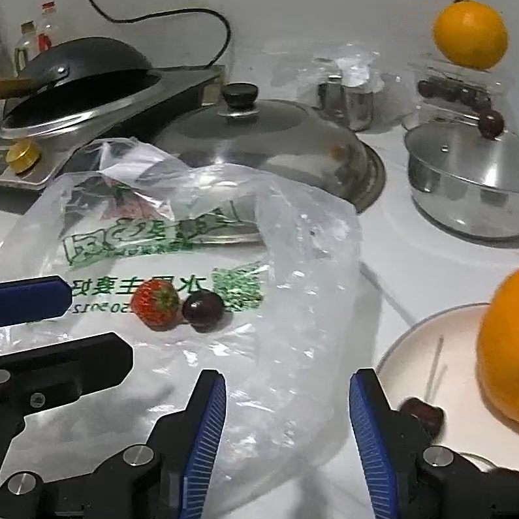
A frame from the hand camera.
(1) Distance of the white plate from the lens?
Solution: 19.8 cm.
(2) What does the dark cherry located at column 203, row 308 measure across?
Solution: 2.8 cm.
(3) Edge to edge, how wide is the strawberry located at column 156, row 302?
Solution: 3.6 cm.
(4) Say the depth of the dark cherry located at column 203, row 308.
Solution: 26.7 cm.
